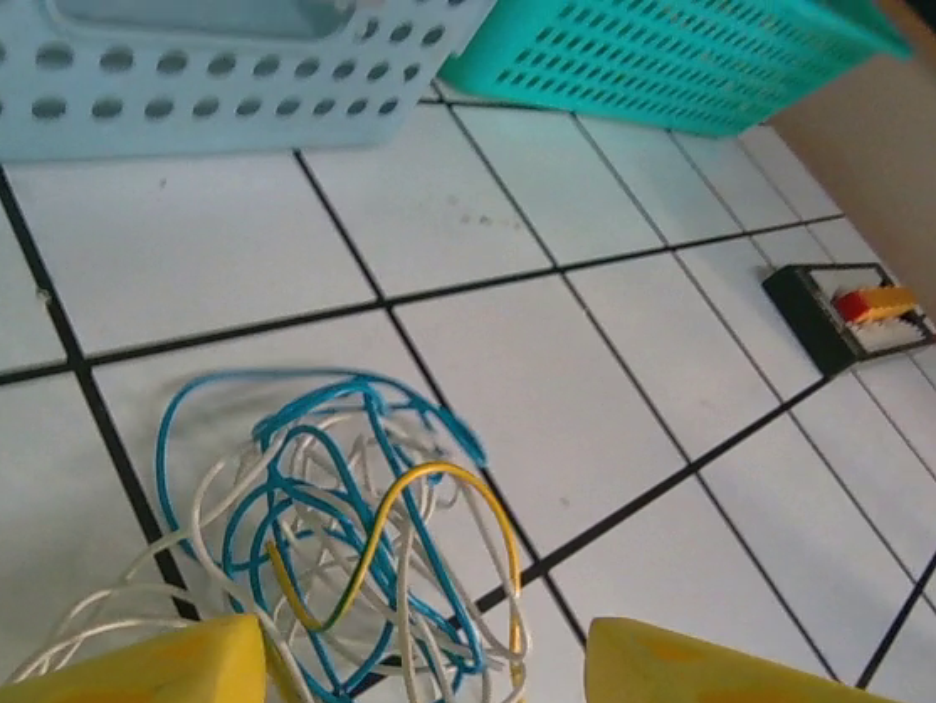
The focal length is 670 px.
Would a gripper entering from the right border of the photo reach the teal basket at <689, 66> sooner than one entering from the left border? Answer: Yes.
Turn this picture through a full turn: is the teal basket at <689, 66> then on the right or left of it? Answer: Right.
